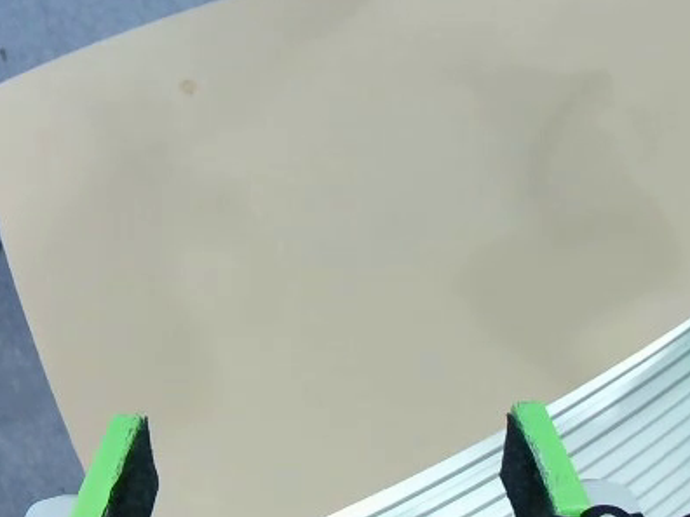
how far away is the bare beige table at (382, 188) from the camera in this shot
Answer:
About 70.5 cm.
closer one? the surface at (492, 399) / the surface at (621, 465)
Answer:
The surface at (492, 399).
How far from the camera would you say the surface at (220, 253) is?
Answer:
About 66.5 cm.
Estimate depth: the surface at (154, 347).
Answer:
About 63.4 cm.
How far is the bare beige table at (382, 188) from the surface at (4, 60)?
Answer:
About 144.5 cm.
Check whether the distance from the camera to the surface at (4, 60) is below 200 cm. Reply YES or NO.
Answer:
YES.
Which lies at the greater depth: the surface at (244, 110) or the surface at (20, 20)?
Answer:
The surface at (20, 20).
